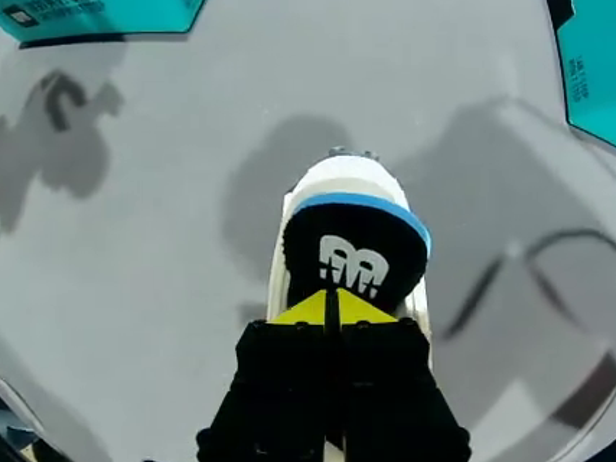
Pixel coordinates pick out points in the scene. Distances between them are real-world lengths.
Q: Distance between pixel column 98, row 173 and pixel column 498, row 208 please
A: Around 36.8cm, point to point.
Q: How far is pixel column 577, row 159 away from pixel column 564, row 57?
A: They're about 11.6cm apart.
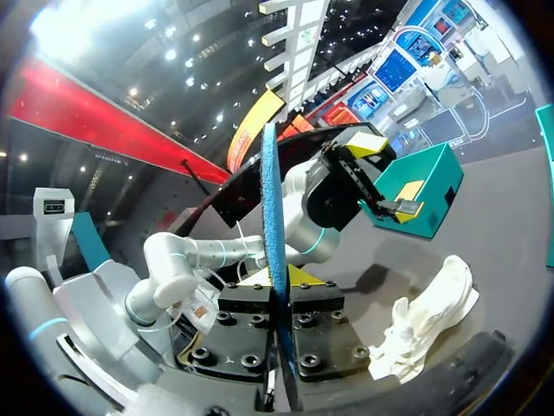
Q: Distance between pixel column 174, row 133 and pixel column 219, row 122 please
A: Around 186.7cm, point to point.
Q: How far is pixel column 250, row 150 away from pixel column 267, row 68?
A: They're about 335.1cm apart.
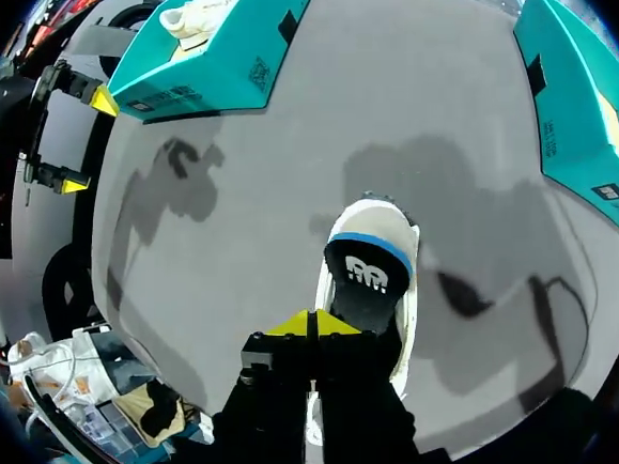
Q: Distance between pixel column 448, row 66 and pixel column 209, row 307 please
A: Around 50.2cm, point to point.
Q: How far is pixel column 308, row 232 away from pixel column 467, row 204?
A: They're about 19.2cm apart.
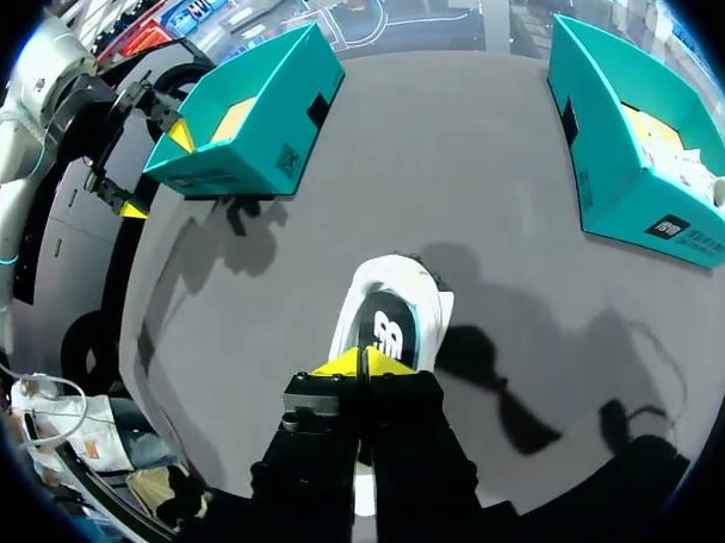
Q: Distance between pixel column 313, row 350 and pixel column 503, row 79 please
A: Around 51.2cm, point to point.
Q: How far is pixel column 190, row 201 away from pixel column 549, row 359?
A: They're about 71.2cm apart.
